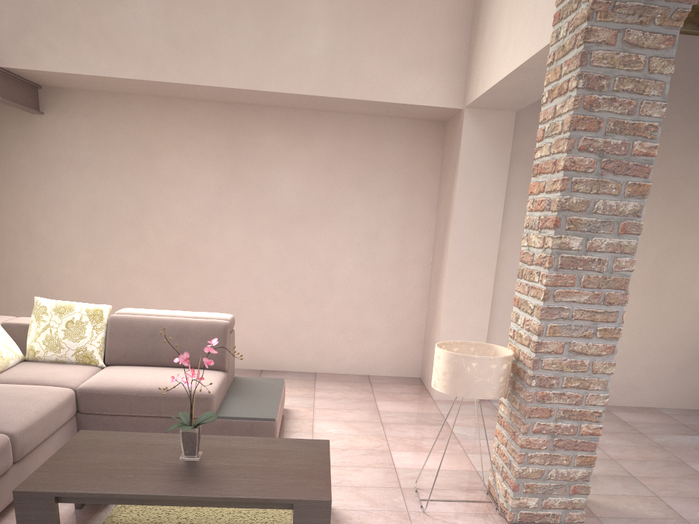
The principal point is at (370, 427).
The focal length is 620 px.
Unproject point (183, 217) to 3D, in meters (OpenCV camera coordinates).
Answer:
(-1.61, -1.81, 5.34)

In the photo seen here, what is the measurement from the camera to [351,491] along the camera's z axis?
11.0 feet

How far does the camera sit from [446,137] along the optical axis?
5.20m

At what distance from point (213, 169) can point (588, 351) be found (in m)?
3.80

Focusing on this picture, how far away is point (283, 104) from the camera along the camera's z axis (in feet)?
16.4

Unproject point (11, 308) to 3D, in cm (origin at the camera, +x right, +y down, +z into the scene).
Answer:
(-317, -106, 548)

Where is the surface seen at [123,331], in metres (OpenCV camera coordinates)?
(-1.63, -0.63, 4.07)

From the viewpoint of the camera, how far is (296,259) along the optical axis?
5525 millimetres

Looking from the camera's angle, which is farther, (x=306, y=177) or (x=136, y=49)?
(x=306, y=177)

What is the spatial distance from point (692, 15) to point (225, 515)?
166 inches

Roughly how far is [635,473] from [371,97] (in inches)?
128

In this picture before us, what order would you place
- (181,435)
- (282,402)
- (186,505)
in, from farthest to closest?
(282,402)
(181,435)
(186,505)

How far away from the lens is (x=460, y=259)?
4887mm

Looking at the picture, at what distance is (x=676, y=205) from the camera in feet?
16.3

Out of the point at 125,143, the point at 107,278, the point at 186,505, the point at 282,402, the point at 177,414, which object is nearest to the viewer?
the point at 186,505

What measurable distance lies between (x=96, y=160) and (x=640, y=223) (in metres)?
4.45

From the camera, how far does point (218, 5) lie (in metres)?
4.28

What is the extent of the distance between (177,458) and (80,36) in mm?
3437

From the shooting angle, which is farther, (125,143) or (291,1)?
(125,143)

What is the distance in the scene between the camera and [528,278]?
297cm

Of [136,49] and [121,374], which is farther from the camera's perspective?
[136,49]

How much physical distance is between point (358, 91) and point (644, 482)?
3383mm

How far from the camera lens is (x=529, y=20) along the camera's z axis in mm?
3158
